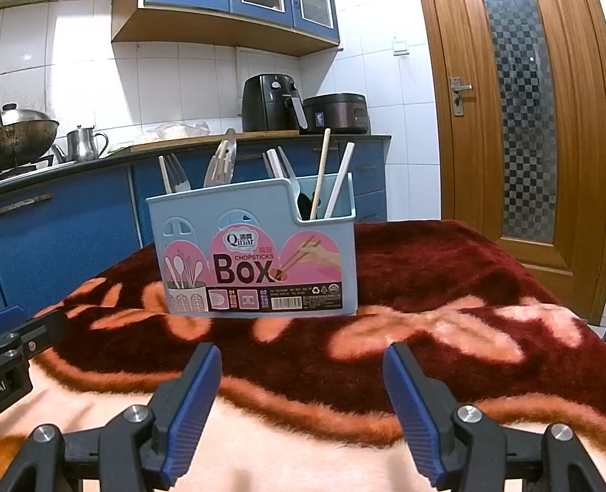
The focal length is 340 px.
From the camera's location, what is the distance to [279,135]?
1.059 metres

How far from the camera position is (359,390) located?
0.598 ft

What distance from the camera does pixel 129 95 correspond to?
1.119 m

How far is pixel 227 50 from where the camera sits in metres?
1.416

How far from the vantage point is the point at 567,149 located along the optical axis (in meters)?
1.031

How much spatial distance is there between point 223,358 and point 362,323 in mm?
110

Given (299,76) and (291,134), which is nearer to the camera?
(291,134)

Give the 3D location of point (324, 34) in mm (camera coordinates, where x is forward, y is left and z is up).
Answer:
(1459, -109, 1067)

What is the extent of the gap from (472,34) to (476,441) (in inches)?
64.26

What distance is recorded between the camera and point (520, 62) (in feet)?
3.453

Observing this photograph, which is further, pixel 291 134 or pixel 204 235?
pixel 291 134

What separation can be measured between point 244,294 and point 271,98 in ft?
3.860

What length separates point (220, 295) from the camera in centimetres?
29.3

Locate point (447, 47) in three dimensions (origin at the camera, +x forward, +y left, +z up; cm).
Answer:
(123.6, -65.2, 90.9)

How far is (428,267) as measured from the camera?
13.94 inches

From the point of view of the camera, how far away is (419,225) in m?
0.525

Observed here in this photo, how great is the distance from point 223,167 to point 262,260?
10.8 cm

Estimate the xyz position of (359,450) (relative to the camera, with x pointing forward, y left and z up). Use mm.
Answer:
(138, -27, -97)

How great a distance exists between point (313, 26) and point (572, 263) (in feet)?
5.316

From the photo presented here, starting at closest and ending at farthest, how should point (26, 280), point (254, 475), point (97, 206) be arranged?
point (254, 475)
point (26, 280)
point (97, 206)

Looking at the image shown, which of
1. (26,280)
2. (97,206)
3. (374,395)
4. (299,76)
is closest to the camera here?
(374,395)

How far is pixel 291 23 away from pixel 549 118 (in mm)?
1190

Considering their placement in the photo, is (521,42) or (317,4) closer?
(521,42)
